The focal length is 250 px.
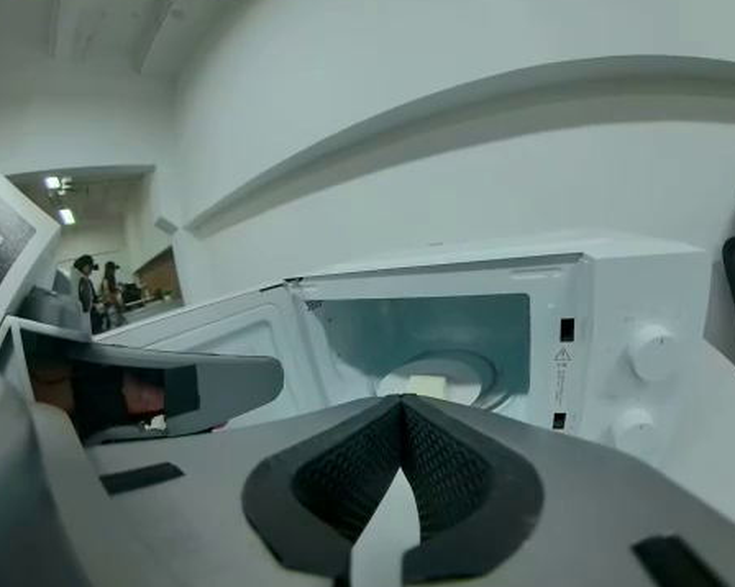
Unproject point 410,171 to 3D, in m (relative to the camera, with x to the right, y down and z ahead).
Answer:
(0.160, -0.473, 0.878)

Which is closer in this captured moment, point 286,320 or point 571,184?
point 286,320

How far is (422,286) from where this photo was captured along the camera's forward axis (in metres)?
0.24

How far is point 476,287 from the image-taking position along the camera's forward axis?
0.681ft

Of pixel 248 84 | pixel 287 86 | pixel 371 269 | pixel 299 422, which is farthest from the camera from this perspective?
pixel 248 84

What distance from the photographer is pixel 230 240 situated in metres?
1.77

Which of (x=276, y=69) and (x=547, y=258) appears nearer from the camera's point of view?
(x=547, y=258)

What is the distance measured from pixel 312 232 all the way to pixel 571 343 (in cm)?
123.0

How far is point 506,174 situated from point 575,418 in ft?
2.58

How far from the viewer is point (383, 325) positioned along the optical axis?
21.31 inches

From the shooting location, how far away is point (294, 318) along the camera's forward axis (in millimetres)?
340

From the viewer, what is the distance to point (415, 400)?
10.4 centimetres

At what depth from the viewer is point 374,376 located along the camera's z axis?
0.45 m

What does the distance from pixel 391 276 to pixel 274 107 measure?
4.229ft

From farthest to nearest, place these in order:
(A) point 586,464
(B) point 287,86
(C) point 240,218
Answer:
(C) point 240,218 > (B) point 287,86 > (A) point 586,464

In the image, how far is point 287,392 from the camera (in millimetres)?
337

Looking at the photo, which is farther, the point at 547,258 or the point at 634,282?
the point at 547,258

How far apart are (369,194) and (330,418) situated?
103.0 cm

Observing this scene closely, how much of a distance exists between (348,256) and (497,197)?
700 mm

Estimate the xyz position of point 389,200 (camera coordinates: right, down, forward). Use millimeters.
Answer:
(85, -378, 964)

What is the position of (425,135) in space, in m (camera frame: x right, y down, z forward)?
(0.206, -0.596, 0.804)

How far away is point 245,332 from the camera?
0.29 meters

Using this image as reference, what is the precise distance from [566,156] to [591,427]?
0.81 m
